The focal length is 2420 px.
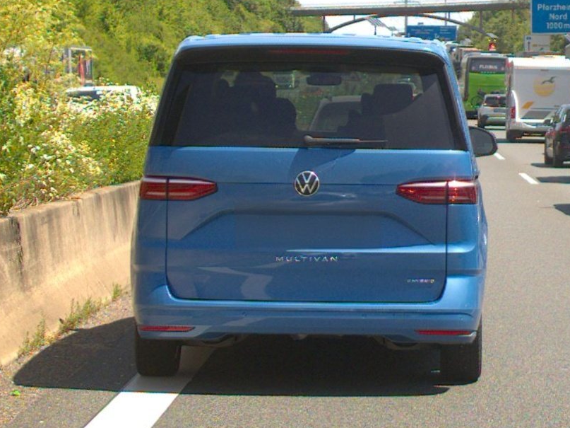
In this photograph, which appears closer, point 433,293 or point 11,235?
point 433,293

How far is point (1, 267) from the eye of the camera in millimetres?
13921

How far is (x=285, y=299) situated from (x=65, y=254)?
4.02m

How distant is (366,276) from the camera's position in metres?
12.4

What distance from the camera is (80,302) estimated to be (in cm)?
1614

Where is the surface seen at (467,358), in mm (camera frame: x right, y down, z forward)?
(944, 743, 12545)

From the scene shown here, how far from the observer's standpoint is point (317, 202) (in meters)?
12.3

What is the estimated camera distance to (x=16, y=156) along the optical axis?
14.8m

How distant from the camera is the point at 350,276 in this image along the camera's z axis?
12380 mm

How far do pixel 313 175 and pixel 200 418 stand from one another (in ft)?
4.73

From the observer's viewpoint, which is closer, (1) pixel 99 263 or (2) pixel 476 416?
(2) pixel 476 416

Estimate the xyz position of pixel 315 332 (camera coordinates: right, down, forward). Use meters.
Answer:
(0.16, 0.59, 12.27)

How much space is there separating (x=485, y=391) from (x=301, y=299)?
1.20m

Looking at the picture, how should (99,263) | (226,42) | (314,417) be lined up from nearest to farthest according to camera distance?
1. (314,417)
2. (226,42)
3. (99,263)

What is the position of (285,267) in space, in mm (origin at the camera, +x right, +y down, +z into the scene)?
(0, 268, 12384)

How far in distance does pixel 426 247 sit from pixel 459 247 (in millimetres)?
166

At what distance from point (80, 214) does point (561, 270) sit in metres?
6.54

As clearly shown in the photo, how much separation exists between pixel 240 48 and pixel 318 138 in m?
0.61

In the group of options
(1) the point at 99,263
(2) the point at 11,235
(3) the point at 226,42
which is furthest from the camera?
(1) the point at 99,263

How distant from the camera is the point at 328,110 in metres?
12.4

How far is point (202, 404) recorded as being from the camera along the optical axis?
1224 centimetres

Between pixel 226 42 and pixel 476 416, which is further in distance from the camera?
pixel 226 42

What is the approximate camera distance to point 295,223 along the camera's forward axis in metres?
12.4
